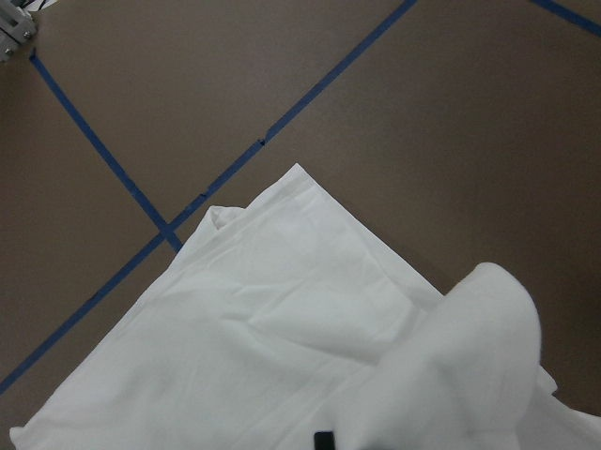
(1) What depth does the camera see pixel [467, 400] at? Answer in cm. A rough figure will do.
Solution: ~22 centimetres
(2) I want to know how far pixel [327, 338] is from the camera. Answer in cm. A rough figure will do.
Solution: ~34 centimetres
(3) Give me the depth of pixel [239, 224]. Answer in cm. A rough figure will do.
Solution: ~39 centimetres
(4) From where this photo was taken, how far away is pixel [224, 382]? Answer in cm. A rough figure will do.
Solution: ~35 centimetres
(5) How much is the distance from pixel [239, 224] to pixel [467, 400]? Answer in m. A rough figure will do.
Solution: ~0.24 metres
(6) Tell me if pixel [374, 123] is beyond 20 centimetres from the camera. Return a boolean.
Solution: True
